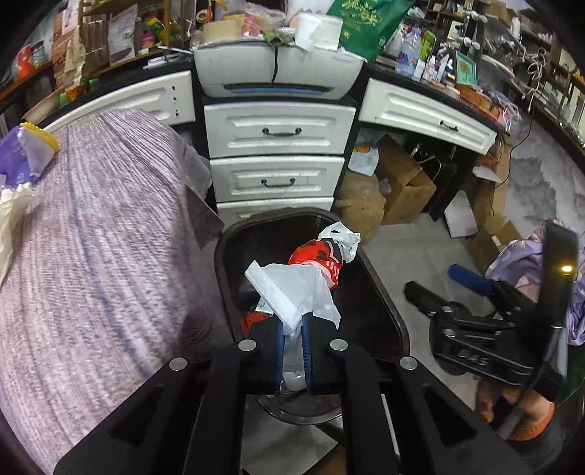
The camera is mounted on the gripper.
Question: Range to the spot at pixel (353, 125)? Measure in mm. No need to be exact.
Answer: 609 mm

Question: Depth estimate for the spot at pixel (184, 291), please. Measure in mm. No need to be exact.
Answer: 106 mm

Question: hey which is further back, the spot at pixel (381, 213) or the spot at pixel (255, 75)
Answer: the spot at pixel (381, 213)

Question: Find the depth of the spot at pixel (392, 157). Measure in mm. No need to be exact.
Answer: 941 mm

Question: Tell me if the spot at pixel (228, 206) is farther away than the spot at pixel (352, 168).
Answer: no

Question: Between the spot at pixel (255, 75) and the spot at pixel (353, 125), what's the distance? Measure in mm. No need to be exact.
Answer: 342 mm

